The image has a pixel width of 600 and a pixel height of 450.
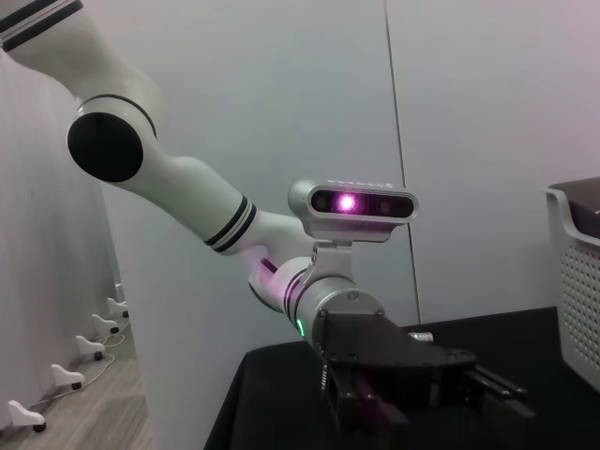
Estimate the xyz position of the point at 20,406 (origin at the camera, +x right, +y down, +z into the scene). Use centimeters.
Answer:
(-112.2, 70.7, 224.8)

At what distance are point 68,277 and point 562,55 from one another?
278.6 cm

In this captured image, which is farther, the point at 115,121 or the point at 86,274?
the point at 86,274

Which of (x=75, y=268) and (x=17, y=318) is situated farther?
(x=75, y=268)

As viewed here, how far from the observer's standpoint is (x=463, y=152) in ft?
2.458

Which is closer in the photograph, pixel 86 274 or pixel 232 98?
pixel 232 98

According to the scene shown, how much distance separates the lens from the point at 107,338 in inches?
128.44

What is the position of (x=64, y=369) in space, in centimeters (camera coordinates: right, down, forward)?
(-111.6, 66.2, 264.3)

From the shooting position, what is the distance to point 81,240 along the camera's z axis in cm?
321.2

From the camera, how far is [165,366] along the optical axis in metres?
0.801

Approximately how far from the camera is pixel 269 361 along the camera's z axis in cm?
74.2

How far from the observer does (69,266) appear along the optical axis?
9.894 ft

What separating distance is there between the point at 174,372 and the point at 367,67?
49.1cm

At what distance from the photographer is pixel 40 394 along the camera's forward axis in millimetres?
2510

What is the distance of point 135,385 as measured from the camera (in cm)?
259.1

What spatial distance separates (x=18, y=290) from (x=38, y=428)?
587 mm

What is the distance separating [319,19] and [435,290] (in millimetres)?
390
